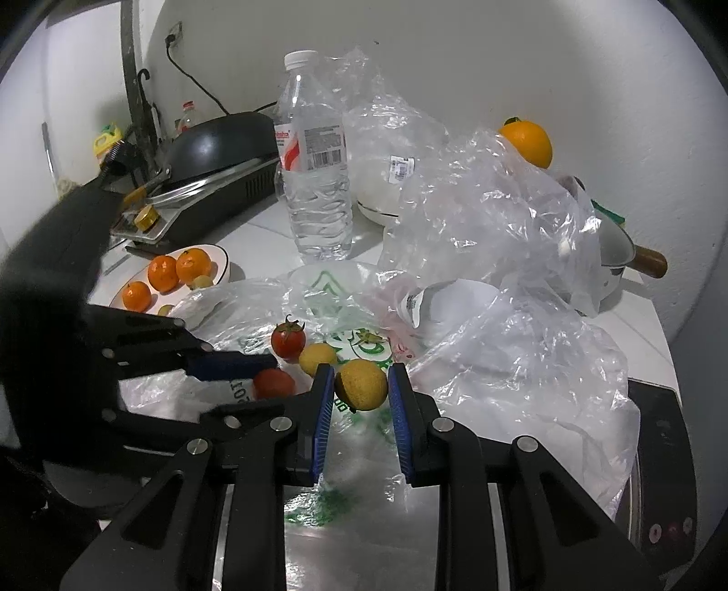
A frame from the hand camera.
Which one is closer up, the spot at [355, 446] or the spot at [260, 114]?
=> The spot at [355, 446]
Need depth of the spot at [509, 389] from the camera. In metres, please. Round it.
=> 0.14 m
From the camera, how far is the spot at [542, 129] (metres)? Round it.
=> 0.30 m
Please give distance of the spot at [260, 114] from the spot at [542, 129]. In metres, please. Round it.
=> 0.53 m
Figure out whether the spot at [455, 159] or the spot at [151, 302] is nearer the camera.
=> The spot at [455, 159]
